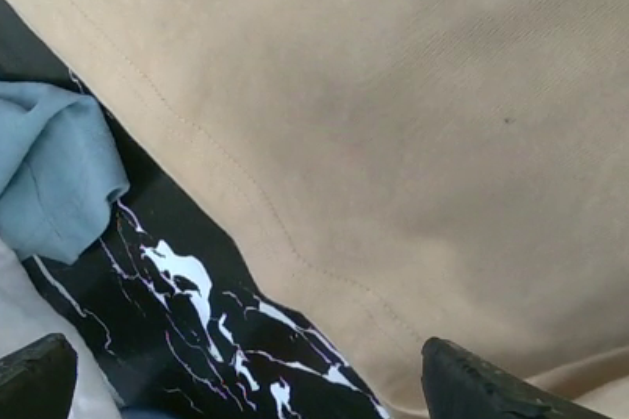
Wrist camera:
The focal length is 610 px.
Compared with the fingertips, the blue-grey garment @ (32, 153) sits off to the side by 0.098 m to the left.
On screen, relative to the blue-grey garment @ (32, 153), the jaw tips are lower.
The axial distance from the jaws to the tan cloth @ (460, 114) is 0.040 m.
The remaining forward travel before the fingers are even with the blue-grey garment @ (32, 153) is 0.133 m.
